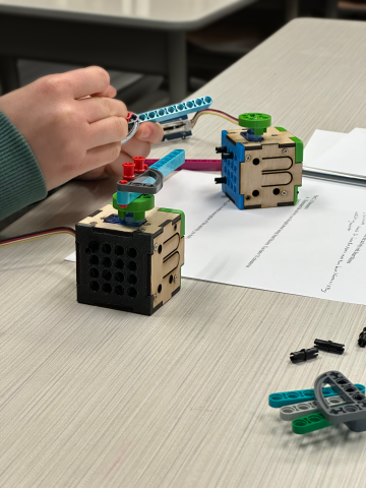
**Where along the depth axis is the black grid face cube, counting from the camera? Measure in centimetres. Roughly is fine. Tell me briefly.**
I'd say 57 cm.

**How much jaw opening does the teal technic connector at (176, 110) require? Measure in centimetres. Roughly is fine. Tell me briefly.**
Somewhere near 1 cm.

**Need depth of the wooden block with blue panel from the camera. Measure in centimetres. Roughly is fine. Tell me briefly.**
The depth is 69 cm.

